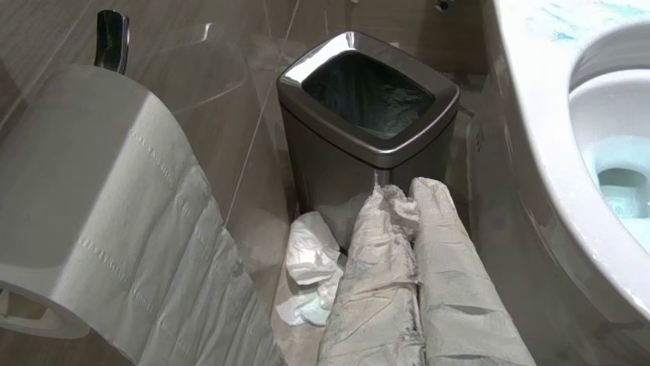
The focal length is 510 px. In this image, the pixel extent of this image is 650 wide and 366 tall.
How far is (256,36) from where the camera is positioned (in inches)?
26.37

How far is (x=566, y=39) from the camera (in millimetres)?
529

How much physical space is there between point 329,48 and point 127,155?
57.2cm

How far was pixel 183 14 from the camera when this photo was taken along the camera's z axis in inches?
17.85

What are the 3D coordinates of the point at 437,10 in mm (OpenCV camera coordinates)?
(232, -351, 1050)

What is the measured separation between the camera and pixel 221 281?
0.308 meters

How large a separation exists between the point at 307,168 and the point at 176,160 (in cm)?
53.3

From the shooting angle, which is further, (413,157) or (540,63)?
(413,157)

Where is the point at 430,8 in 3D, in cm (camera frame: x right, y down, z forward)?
(21.8, -35.3, 104.9)

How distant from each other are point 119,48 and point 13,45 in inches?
3.00

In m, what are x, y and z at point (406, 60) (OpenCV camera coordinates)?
(0.117, -0.172, 0.723)

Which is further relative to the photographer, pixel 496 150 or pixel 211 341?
pixel 496 150

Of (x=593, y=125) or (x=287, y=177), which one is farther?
(x=287, y=177)

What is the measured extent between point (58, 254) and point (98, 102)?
0.068 meters

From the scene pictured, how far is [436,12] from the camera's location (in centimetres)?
105.2

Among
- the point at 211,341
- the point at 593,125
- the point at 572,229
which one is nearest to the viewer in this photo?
the point at 211,341

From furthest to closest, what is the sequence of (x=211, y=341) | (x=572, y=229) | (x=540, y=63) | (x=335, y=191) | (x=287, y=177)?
(x=287, y=177) > (x=335, y=191) > (x=540, y=63) > (x=572, y=229) > (x=211, y=341)

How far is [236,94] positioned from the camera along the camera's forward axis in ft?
2.020

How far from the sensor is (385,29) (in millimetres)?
1106

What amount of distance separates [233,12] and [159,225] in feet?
1.334

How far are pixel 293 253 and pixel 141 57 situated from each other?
1.755 ft

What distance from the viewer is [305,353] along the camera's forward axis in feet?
2.530

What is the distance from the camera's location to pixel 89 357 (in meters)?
0.353
